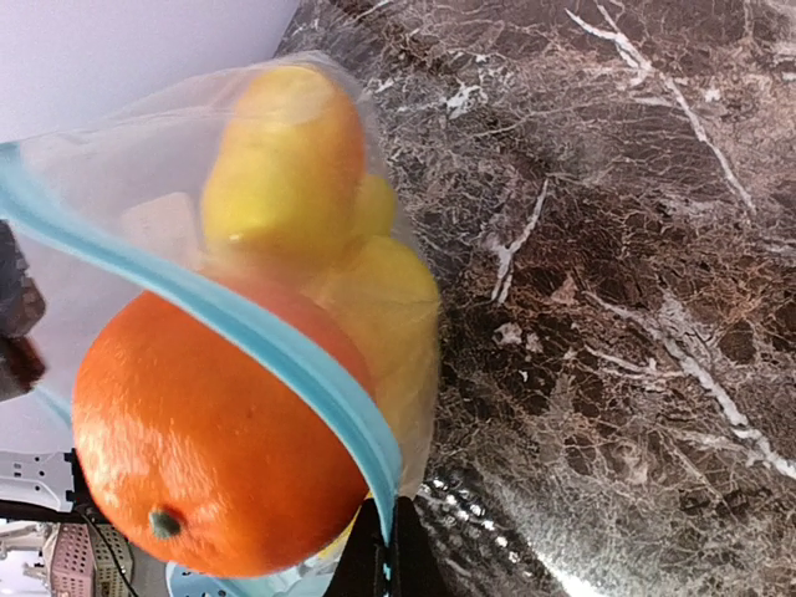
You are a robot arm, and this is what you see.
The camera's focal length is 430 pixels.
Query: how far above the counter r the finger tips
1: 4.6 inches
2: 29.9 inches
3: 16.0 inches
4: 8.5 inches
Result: 1
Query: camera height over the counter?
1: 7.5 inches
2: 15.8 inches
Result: 1
